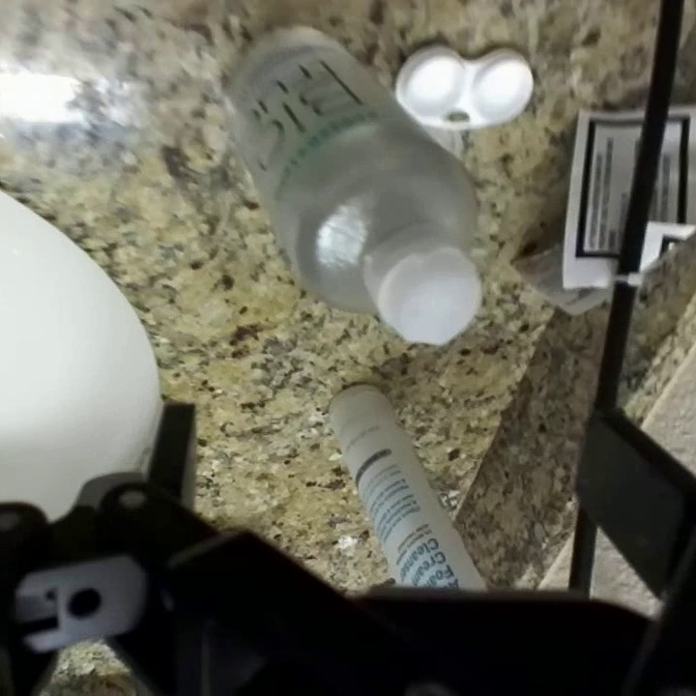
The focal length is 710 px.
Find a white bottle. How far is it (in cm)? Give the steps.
Position in the image: (364, 187)
Opposite edges: (288, 257), (420, 127)
Size in pixels = sqrt((420 - 288)^2 + (257 - 127)^2) = 185 px
Actual size ≈ 5.5 cm
Depth = focal length * actual size / size in pixels = 710 * 5.5 / 185 = 21.1 cm
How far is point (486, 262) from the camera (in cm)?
38.6
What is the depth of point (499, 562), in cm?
47.7
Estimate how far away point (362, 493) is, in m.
0.376
